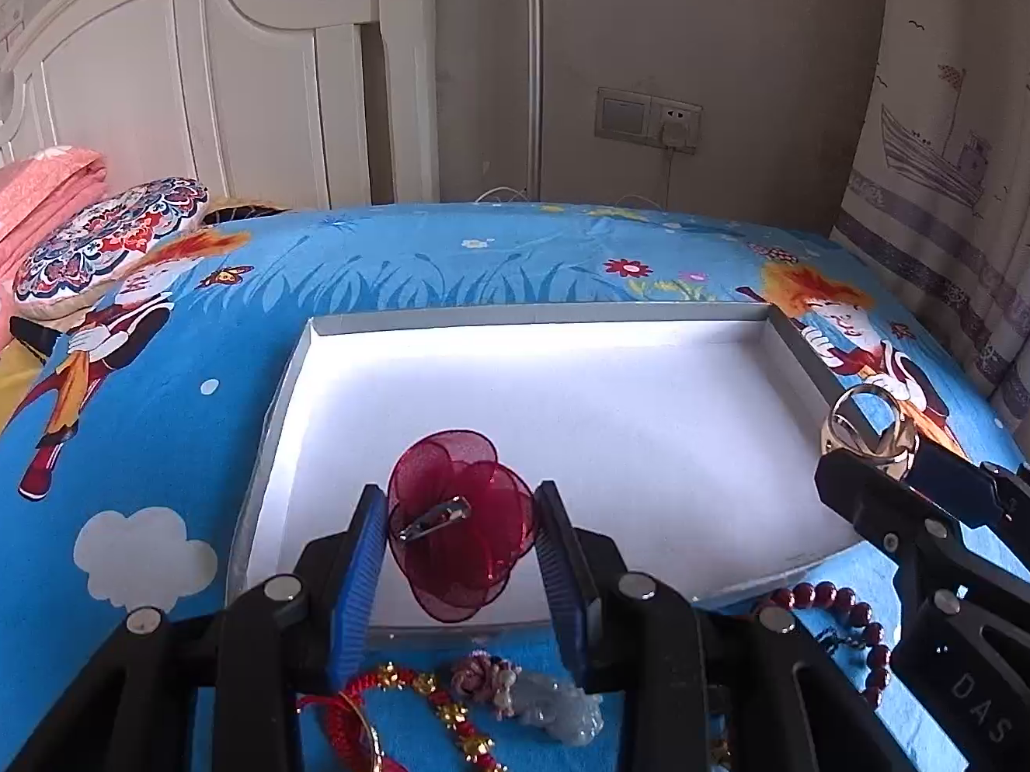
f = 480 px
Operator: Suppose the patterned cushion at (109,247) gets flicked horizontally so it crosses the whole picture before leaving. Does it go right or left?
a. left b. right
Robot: b.
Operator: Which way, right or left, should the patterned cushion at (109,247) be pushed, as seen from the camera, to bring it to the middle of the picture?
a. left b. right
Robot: b.
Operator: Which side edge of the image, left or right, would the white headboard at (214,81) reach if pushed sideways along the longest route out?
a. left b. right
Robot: b.
